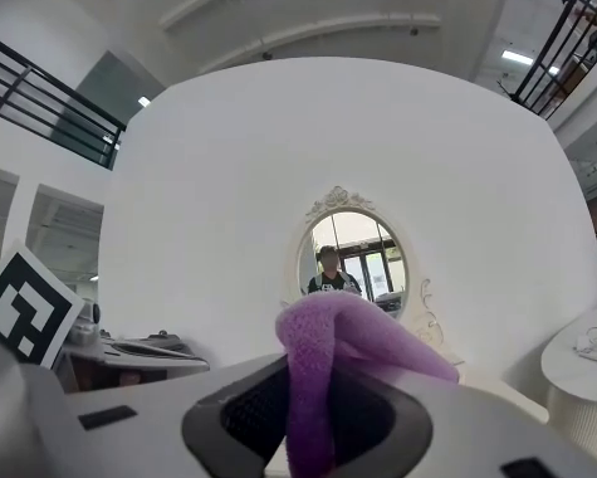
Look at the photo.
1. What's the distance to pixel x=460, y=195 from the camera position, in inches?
25.8 in.
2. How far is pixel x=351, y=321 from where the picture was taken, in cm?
7.6 cm.
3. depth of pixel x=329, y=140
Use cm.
88.1 cm.
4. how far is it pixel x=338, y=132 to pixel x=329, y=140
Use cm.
6.3 cm.
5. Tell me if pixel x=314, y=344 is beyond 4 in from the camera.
No.
